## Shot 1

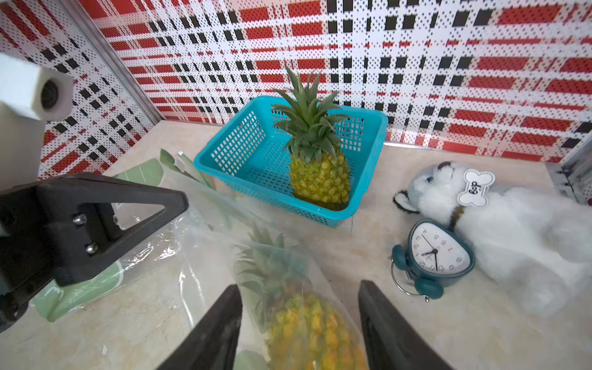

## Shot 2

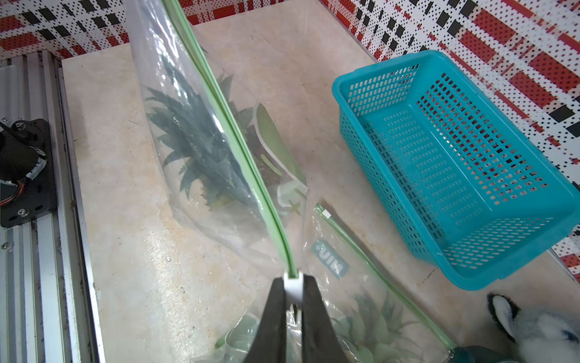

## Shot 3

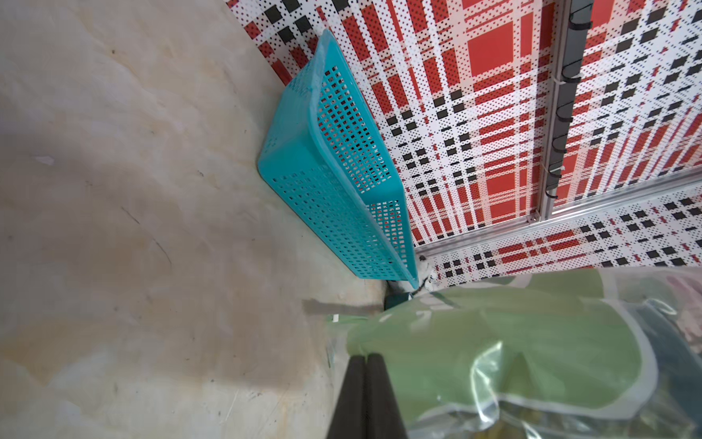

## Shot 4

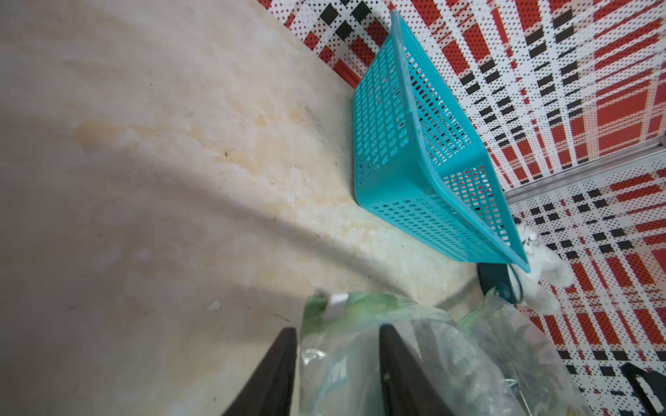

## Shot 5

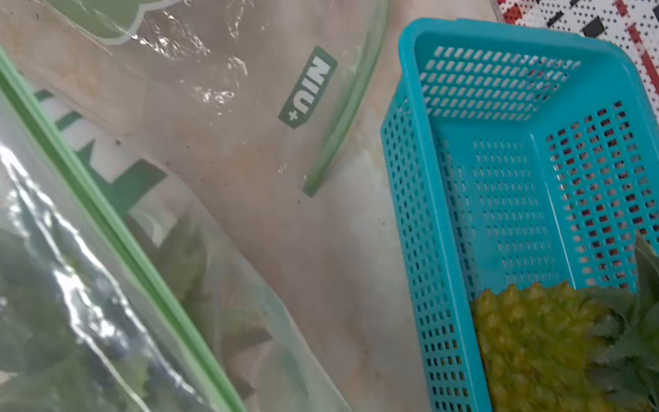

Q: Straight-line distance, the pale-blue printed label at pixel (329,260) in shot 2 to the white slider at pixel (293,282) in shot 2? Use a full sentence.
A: A string stretched from the pale-blue printed label at pixel (329,260) in shot 2 to the white slider at pixel (293,282) in shot 2 would measure 28.3 cm.
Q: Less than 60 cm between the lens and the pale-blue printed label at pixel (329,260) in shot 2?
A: Yep
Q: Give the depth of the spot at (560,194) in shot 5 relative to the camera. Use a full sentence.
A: The distance between the lens and the spot at (560,194) in shot 5 is 55.4 cm.
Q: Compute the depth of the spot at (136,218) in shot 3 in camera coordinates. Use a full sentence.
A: In camera coordinates, the spot at (136,218) in shot 3 has a depth of 19.4 cm.
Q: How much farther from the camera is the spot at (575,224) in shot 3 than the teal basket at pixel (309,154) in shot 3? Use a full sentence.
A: Depth-wise, the spot at (575,224) in shot 3 exceeds the teal basket at pixel (309,154) in shot 3 by 50.3 cm.
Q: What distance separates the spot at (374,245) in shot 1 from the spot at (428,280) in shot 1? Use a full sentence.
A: From the spot at (374,245) in shot 1 to the spot at (428,280) in shot 1 it is 9.7 cm.
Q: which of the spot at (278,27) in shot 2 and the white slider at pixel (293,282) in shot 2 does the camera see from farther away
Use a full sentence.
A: As for the spot at (278,27) in shot 2 and the white slider at pixel (293,282) in shot 2, the farther away is the spot at (278,27) in shot 2.
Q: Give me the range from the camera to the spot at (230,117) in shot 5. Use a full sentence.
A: Measured from the camera, the spot at (230,117) in shot 5 is 43.2 cm away.
